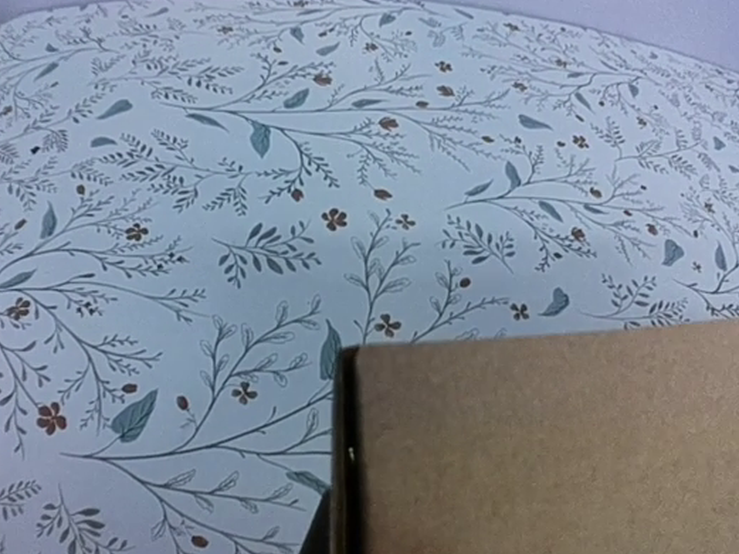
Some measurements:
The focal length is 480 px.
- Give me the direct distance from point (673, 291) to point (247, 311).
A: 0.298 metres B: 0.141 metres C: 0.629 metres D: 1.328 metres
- A
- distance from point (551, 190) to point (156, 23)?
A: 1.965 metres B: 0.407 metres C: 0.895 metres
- B
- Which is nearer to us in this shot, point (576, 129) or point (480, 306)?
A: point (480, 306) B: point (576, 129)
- A
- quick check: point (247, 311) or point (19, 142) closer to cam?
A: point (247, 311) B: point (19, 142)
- A
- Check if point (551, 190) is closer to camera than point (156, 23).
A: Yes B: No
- A
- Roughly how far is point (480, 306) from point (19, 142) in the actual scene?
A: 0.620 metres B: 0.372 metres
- B
